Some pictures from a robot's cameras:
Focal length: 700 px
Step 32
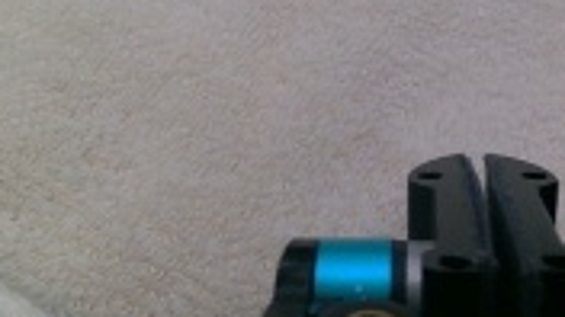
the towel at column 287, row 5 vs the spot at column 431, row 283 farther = the towel at column 287, row 5
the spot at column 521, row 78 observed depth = 5.6 inches
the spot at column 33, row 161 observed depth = 5.6 inches
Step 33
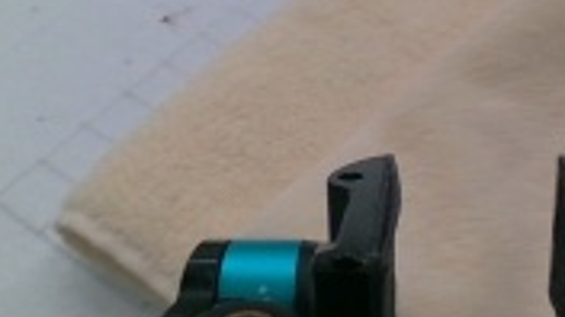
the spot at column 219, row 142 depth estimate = 9.4 inches
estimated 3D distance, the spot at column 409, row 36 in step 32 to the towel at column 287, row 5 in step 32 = 1.1 inches
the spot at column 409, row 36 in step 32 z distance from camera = 5.9 inches
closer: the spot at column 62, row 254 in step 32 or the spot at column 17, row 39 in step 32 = the spot at column 62, row 254 in step 32
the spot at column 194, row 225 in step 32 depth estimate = 5.3 inches
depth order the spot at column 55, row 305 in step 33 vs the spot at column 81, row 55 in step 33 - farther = the spot at column 81, row 55 in step 33
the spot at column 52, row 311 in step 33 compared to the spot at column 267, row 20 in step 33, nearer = the spot at column 52, row 311 in step 33
